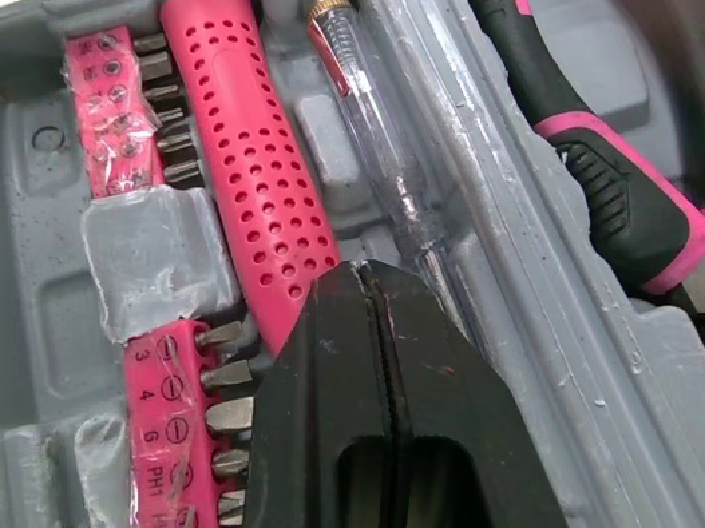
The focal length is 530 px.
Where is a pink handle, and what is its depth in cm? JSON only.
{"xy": [281, 242], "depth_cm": 10.8}
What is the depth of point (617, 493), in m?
0.093
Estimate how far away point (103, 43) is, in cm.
12.9
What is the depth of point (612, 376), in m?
0.100
